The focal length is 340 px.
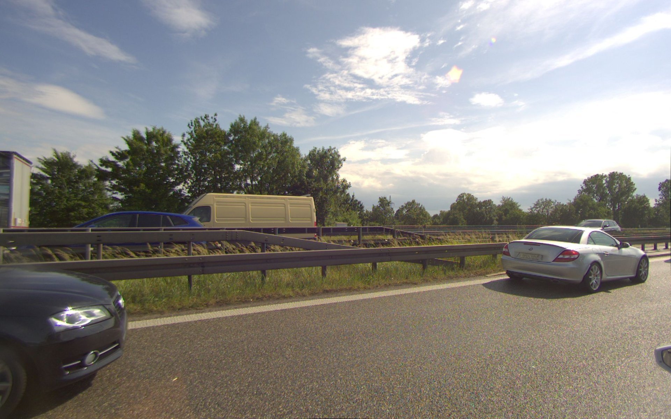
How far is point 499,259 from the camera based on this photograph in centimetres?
765

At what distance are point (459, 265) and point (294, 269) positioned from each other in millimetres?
4239

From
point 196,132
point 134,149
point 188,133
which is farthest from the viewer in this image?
point 188,133

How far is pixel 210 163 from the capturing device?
27296 mm

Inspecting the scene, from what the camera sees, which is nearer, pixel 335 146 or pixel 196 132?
pixel 196 132

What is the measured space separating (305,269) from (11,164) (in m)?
13.7

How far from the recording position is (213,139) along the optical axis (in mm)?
29319

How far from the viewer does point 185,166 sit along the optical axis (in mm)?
28253

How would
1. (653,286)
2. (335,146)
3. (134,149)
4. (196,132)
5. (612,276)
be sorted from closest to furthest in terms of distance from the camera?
(653,286)
(612,276)
(134,149)
(196,132)
(335,146)

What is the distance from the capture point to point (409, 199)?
258 ft

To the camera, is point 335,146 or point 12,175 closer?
point 12,175

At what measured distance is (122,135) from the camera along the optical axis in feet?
90.7

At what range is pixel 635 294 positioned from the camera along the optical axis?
259 inches

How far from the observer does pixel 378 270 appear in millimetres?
8133

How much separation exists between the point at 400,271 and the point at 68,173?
1452 cm

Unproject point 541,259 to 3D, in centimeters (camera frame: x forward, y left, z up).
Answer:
(692, -409, -92)

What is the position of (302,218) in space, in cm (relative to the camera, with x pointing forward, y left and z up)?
(1584, 162, -30)

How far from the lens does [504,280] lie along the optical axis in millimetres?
7691

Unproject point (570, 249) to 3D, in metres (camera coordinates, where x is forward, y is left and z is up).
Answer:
(6.83, -4.61, -0.71)

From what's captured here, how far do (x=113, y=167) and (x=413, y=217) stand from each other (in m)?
59.8

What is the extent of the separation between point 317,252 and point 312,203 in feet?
30.9

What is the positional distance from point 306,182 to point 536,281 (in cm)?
2633

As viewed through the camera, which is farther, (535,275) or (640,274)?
(640,274)
